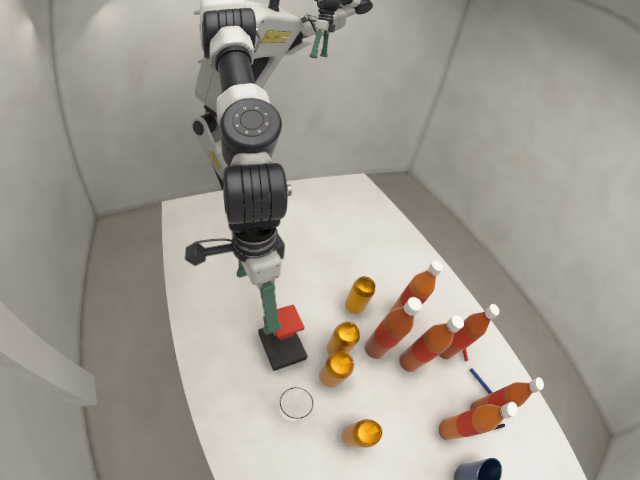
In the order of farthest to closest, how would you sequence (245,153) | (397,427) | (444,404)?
(444,404)
(397,427)
(245,153)

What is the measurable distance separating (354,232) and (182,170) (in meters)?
1.571

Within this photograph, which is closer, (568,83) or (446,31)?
(568,83)

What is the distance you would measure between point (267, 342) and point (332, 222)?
1.763 feet

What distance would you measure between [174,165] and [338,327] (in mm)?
1844

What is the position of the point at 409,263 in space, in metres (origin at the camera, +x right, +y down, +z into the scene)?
(0.325, 0.085, 0.918)

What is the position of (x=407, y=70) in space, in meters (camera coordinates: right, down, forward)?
(0.812, -1.573, 2.008)

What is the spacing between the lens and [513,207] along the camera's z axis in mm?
1920

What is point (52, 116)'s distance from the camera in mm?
893

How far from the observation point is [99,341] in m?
1.059

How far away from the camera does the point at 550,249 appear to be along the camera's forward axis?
1.639 m

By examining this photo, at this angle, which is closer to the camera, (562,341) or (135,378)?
(135,378)

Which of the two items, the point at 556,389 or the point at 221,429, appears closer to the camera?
the point at 221,429

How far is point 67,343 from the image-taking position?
2.861 feet

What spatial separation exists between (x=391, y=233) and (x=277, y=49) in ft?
3.036

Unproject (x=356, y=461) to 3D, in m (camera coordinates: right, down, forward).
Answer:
(0.082, 0.500, 0.445)

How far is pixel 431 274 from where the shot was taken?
59.2 centimetres

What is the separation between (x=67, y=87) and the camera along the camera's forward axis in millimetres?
923

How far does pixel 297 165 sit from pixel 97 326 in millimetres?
2033

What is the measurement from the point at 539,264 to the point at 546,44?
1901mm

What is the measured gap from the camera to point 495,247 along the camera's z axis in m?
2.172

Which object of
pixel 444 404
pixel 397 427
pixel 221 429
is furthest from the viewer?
pixel 444 404

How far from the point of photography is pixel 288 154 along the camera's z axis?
2200mm
